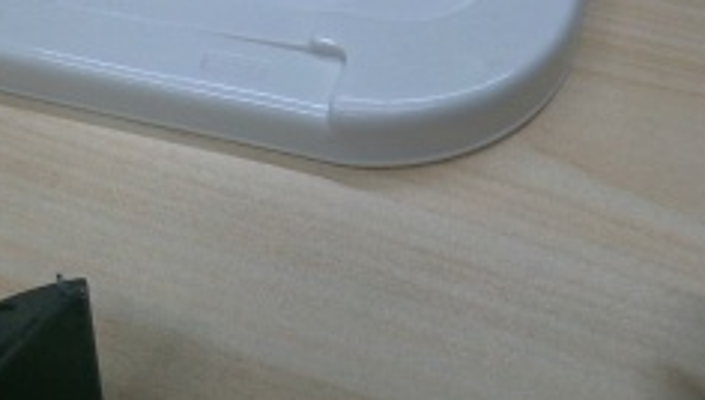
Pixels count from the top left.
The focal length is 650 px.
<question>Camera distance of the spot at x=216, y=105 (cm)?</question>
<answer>about 11.6 centimeters</answer>
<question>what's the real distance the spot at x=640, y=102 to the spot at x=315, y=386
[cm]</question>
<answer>about 8.2 centimeters</answer>
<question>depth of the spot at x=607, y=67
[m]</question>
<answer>about 0.130 meters</answer>
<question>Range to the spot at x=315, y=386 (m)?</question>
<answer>about 0.097 meters</answer>
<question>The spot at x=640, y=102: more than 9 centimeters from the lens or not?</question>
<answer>yes</answer>
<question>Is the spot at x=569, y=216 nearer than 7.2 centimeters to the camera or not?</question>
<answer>no</answer>
